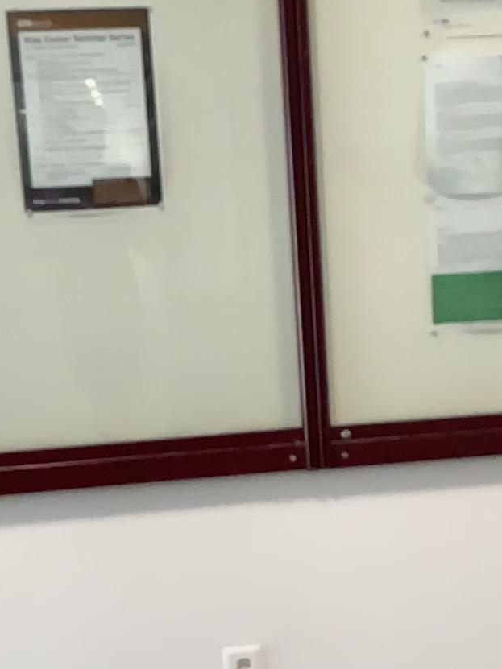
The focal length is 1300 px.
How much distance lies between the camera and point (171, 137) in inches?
107

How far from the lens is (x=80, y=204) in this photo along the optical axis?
271 cm

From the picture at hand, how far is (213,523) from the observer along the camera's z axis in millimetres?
2848

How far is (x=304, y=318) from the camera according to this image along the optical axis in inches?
109

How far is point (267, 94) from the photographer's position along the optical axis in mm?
2719

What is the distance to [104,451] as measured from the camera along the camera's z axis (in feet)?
9.12

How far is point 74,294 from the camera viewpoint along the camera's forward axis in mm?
2738

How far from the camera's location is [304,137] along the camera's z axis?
273cm
